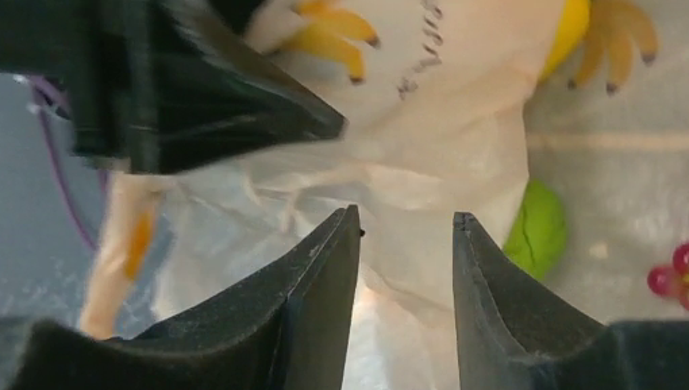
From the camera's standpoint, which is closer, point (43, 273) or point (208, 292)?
point (208, 292)

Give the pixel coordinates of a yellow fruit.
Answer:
[569,27]

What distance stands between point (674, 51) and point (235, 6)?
0.243 m

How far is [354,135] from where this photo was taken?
0.870ft

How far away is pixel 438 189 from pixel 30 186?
1.442ft

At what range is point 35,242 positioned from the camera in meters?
0.569

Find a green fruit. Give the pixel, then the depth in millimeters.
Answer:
[538, 230], 301 millimeters

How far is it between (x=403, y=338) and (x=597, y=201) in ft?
0.512

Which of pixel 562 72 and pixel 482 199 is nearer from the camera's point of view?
pixel 482 199

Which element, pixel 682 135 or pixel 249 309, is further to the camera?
pixel 682 135

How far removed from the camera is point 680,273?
0.302 meters

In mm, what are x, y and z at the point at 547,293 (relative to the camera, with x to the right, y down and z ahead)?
(31, 15, 86)

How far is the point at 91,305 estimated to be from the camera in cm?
28.5

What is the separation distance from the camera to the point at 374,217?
26.9cm

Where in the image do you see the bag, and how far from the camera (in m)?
(680, 136), 0.310 m

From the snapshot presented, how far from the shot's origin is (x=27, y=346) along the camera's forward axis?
0.036 metres

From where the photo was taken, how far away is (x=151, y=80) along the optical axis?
0.642 feet

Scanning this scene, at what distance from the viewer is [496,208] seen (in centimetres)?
28.2

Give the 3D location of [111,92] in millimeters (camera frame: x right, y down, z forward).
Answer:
(-75, -34, 201)

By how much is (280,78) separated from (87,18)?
68 millimetres
